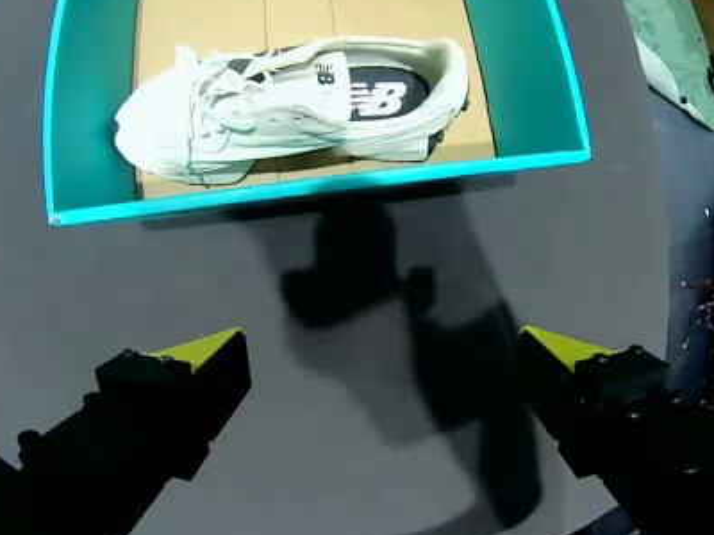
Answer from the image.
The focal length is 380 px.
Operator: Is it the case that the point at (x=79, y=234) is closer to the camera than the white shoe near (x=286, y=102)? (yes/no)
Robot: No.
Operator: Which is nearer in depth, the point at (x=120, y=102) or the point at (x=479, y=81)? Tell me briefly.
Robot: The point at (x=120, y=102) sits closer.
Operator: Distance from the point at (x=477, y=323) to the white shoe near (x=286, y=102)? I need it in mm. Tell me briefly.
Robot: About 278 millimetres apart.
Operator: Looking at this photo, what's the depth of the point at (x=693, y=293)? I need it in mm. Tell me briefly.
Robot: Close to 1312 millimetres.
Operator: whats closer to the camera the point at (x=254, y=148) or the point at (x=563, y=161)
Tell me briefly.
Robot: That's the point at (x=563, y=161).
